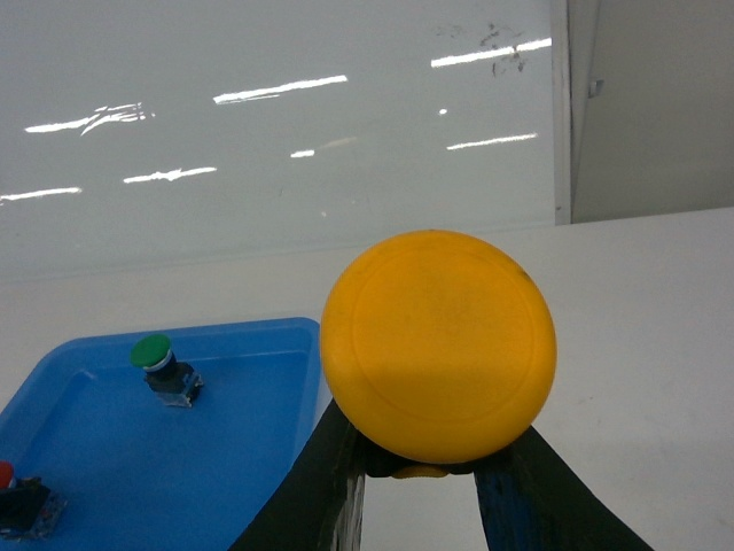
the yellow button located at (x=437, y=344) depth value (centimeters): 7
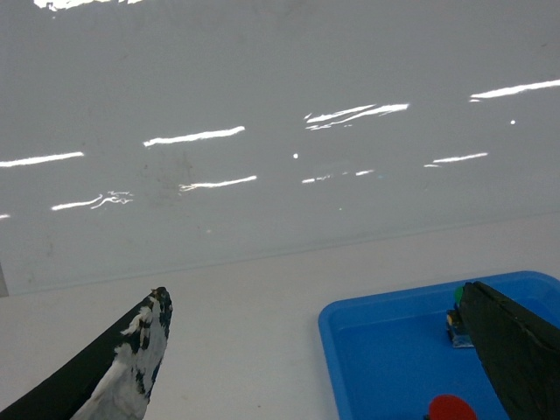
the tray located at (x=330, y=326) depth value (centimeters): 45
